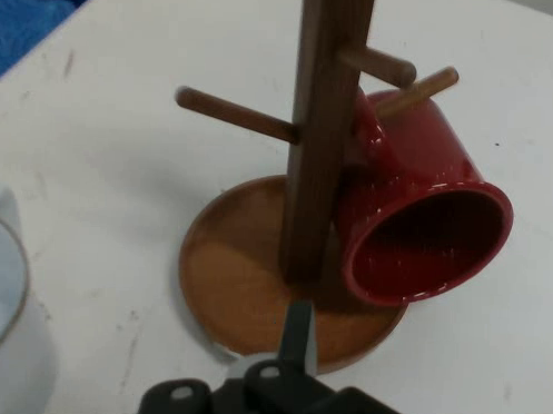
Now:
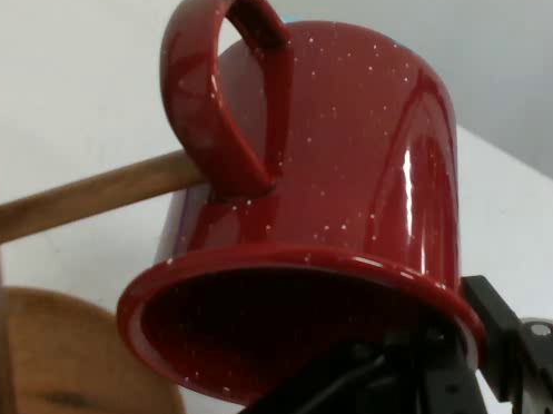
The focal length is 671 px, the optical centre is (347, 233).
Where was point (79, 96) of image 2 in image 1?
[241, 44]
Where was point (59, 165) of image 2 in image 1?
[250, 97]
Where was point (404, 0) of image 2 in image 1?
out of view
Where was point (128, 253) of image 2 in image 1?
hidden
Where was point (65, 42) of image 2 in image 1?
[214, 5]
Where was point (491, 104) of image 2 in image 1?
out of view
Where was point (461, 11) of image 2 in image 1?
out of view
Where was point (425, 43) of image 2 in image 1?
out of view
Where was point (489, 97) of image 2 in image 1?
out of view
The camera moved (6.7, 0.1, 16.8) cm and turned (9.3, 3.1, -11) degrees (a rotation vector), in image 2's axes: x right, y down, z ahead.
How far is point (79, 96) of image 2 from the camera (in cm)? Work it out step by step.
Same point in image 1: (241, 44)
Lens distortion: small
Without the rotation = (241, 44) rotated by (-9.3, -3.1, 11) degrees = (235, 136)
Shift in x = 235 - 79 = 156 px
Pixels from centre = 235 - 347 = -112 px
Depth = (focal length × move right - pixels from centre × move ahead) / shift = (671 × 6.7 - (-112) × 16.8) / 156 = (4495.7 - (-1881.6)) / 156 = 6377.3 / 156 = 40.9 cm
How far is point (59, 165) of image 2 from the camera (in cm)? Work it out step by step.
Same point in image 1: (250, 97)
Lens distortion: small
Without the rotation = (250, 97) rotated by (-9.3, -3.1, 11) degrees = (232, 187)
Shift in x = 232 - 59 = 173 px
Pixels from centre = 232 - 347 = -115 px
Depth = (focal length × move right - pixels from centre × move ahead) / shift = (671 × 6.7 - (-115) × 16.8) / 173 = (4495.7 - (-1932)) / 173 = 6427.7 / 173 = 37.2 cm
